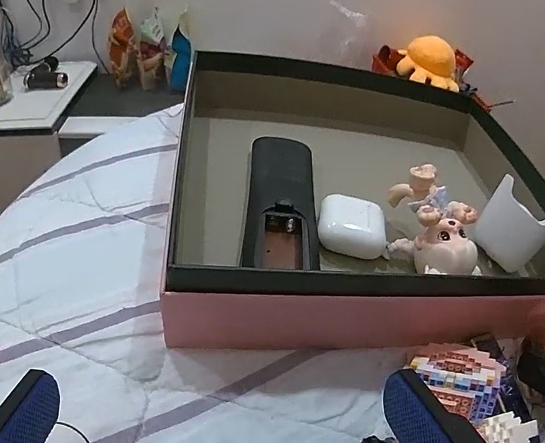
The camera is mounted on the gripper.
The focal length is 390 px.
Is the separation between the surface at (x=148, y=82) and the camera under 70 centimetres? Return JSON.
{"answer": false}
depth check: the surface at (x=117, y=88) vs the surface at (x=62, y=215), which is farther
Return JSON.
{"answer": "surface at (x=117, y=88)"}
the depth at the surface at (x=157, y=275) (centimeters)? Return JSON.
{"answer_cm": 20.8}
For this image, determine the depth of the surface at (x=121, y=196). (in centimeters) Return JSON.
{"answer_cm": 24.7}
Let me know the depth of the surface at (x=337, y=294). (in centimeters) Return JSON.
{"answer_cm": 16.2}
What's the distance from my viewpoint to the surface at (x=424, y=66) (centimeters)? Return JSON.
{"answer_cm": 97.4}
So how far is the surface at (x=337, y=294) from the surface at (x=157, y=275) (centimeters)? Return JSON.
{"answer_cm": 10.2}
